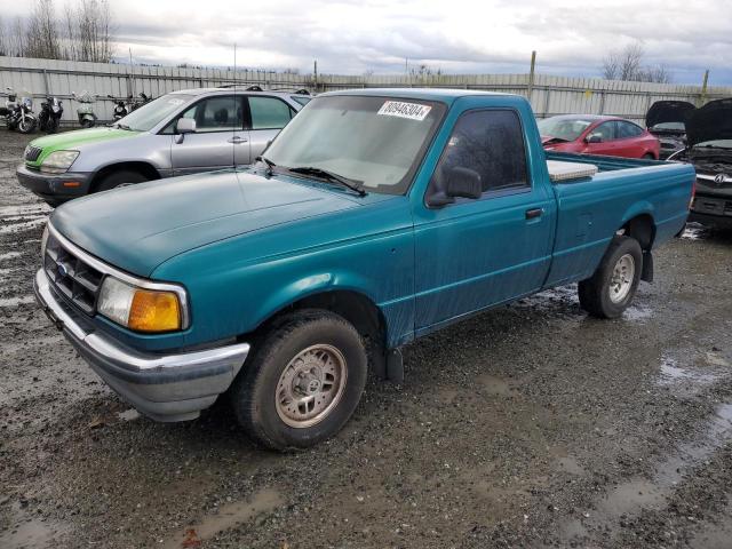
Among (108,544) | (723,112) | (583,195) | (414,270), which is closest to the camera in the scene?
(108,544)

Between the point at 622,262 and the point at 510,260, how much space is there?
1.89 metres

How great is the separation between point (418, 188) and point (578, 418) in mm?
1758

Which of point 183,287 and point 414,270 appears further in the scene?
point 414,270

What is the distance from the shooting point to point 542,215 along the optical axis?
13.7 ft

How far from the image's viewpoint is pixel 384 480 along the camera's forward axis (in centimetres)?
302

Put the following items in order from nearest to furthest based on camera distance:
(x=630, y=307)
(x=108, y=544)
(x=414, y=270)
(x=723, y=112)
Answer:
1. (x=108, y=544)
2. (x=414, y=270)
3. (x=630, y=307)
4. (x=723, y=112)

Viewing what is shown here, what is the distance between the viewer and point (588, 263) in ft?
16.1

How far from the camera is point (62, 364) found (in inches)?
163

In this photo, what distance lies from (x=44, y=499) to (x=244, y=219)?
64.4 inches

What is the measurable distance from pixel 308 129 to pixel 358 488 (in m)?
2.44

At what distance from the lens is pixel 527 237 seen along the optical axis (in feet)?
13.4

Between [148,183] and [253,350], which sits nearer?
[253,350]

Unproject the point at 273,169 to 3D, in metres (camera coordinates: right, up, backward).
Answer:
(-0.63, 0.71, -4.03)

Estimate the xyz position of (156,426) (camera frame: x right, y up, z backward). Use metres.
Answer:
(-1.22, -0.88, -3.44)

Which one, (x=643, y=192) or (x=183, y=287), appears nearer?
(x=183, y=287)

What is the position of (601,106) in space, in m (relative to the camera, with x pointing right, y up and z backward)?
(9.01, 6.42, -22.72)

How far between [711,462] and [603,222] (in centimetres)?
211

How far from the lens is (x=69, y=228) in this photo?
10.7ft

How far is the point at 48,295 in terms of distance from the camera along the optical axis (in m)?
3.34

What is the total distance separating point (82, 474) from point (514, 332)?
3431mm

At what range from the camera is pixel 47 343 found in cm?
445

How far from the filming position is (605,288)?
206 inches
